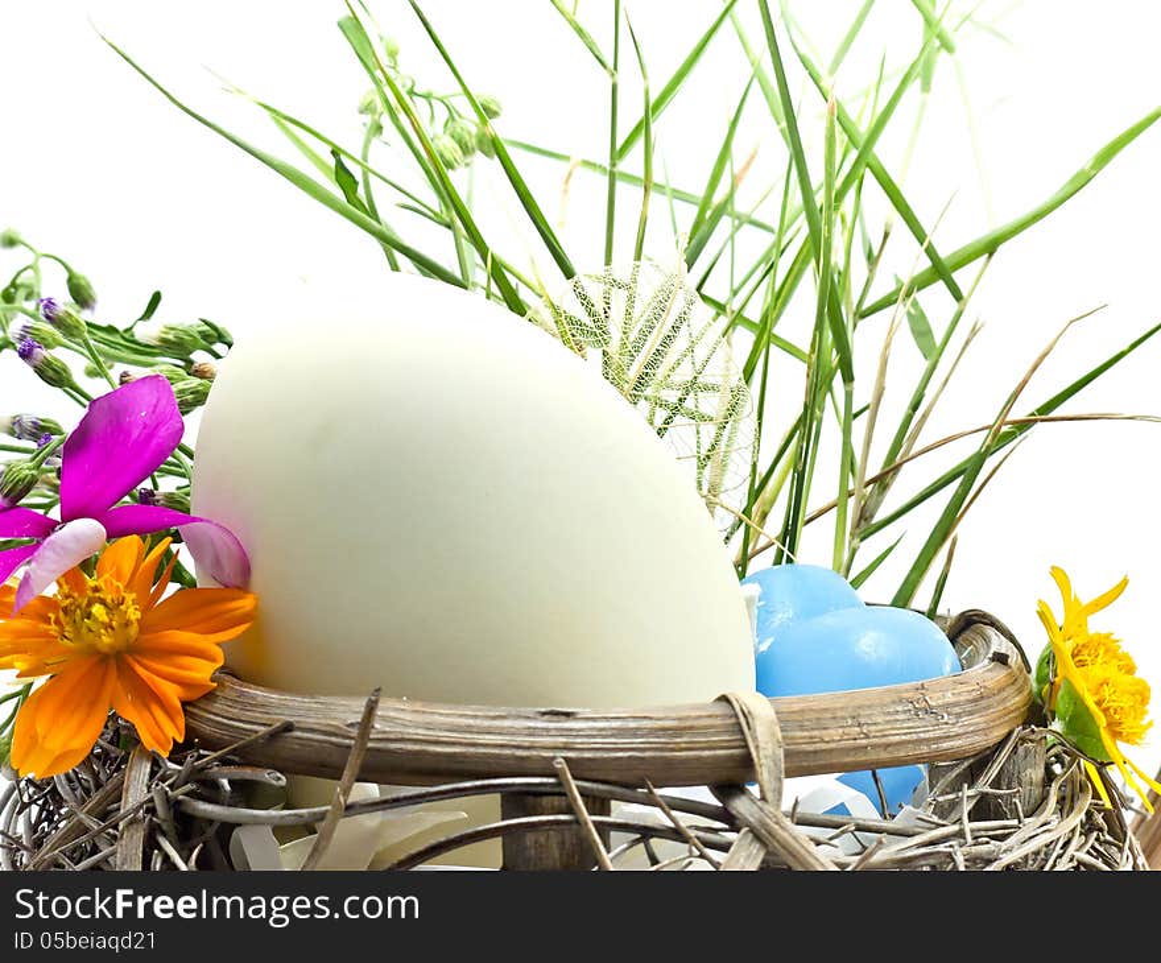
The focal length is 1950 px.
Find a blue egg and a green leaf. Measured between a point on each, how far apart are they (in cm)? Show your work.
Blue egg: at (859, 668), depth ~ 24.1 cm
Green leaf: at (302, 181), depth ~ 27.7 cm
Gap across the image ~ 9.9 cm
Depth gap = 27.7 - 24.1 = 3.6 cm
Straight-line distance = sqrt(gap across the image**2 + depth gap**2) = sqrt(9.9**2 + 3.6**2) = 10.5 cm
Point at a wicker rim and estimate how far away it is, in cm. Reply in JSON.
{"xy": [628, 735], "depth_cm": 19.0}
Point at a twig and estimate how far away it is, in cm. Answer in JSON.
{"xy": [345, 784], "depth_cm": 18.7}
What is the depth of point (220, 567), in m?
0.218
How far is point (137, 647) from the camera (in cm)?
20.9
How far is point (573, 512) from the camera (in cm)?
21.7
